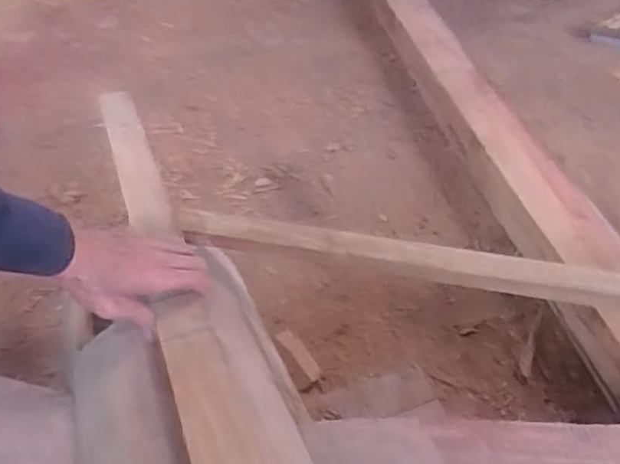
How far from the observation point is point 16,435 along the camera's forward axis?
0.563 meters

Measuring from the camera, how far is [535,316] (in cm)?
99.0

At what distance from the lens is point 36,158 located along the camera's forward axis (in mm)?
1627

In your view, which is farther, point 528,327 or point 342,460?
point 528,327

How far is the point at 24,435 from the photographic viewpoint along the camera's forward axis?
1.850ft

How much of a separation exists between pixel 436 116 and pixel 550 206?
1.744 ft

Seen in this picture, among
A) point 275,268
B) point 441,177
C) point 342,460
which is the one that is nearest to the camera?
point 342,460

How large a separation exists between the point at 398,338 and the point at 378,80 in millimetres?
932

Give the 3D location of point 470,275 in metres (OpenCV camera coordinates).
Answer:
(0.179, 0.048, 0.647)

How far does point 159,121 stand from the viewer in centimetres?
164.6

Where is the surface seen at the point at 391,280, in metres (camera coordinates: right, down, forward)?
(0.151, 0.090, 1.087)

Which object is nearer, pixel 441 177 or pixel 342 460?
pixel 342 460

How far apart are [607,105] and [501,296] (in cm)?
75.7

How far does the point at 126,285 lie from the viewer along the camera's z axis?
0.571 metres

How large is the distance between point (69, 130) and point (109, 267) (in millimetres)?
1206

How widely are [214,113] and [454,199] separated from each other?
0.719 metres

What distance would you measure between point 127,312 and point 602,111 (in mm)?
1320

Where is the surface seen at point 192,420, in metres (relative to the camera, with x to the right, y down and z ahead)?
(-0.095, 0.155, 0.492)

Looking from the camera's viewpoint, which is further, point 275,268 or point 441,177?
point 441,177

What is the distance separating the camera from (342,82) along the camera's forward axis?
1.718 metres

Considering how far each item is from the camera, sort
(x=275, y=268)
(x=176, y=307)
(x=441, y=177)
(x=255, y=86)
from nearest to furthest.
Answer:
(x=176, y=307) < (x=275, y=268) < (x=441, y=177) < (x=255, y=86)

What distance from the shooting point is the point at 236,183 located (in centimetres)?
141.1

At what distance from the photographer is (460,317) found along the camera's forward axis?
40.76 inches
